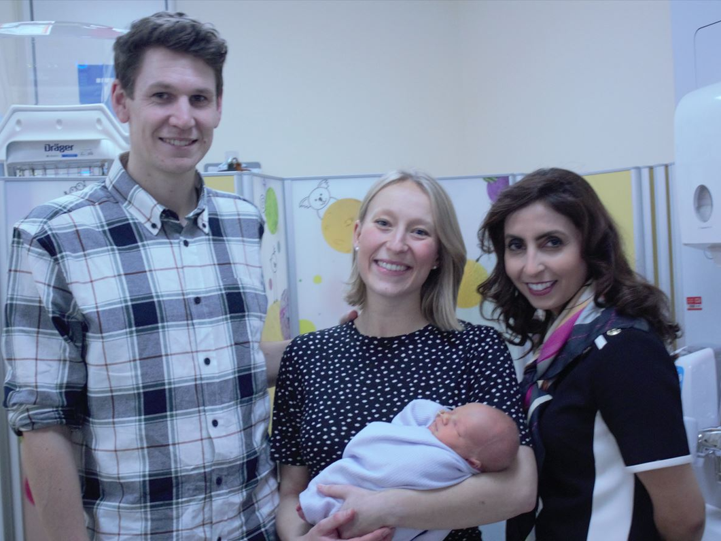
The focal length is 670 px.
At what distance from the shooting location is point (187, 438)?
1.35 m

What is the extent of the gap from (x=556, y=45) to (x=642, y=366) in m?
2.52

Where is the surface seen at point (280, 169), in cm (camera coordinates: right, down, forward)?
(-48, -60, 401)

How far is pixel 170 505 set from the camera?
1.34 m

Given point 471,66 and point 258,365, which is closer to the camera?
point 258,365

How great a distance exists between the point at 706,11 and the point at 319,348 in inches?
53.1

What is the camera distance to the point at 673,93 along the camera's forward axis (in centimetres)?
266

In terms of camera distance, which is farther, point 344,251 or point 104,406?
point 344,251

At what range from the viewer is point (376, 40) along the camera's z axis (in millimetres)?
4163

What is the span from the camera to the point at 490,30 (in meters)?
3.93

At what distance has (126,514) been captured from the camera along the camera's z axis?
4.32ft

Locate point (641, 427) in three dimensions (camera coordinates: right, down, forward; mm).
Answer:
(516, 288, 1228)

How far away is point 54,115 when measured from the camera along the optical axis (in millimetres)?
2050

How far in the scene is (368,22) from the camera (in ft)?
13.6

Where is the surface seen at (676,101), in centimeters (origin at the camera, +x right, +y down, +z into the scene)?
(87, -47, 185)

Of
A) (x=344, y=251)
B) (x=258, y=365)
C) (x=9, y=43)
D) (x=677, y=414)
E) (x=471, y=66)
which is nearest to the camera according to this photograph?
(x=677, y=414)

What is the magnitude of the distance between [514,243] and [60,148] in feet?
4.70

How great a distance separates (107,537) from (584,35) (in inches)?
114

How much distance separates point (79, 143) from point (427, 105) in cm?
260

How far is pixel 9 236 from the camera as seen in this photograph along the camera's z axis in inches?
81.0

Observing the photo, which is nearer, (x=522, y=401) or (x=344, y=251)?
(x=522, y=401)

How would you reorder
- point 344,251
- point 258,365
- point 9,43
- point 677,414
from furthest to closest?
1. point 9,43
2. point 344,251
3. point 258,365
4. point 677,414

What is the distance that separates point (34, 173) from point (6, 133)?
5.5 inches
